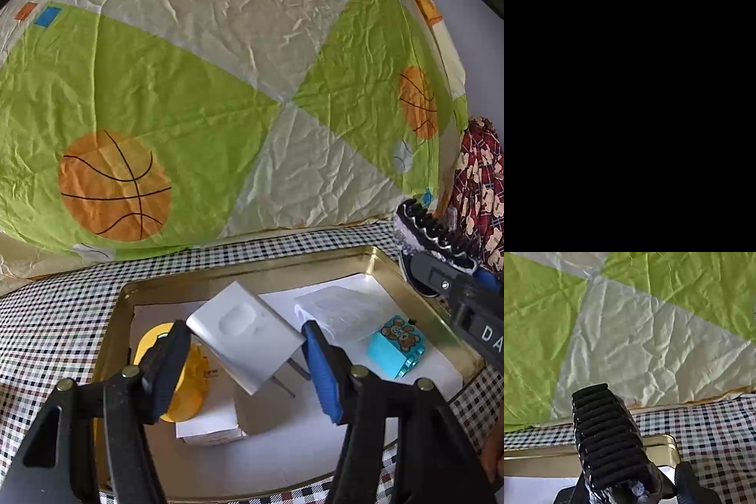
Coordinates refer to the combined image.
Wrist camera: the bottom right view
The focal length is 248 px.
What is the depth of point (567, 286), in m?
0.285
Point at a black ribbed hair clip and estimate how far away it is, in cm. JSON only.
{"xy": [609, 445], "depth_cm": 10.3}
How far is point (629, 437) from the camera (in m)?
0.105
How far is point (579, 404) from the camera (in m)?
0.122
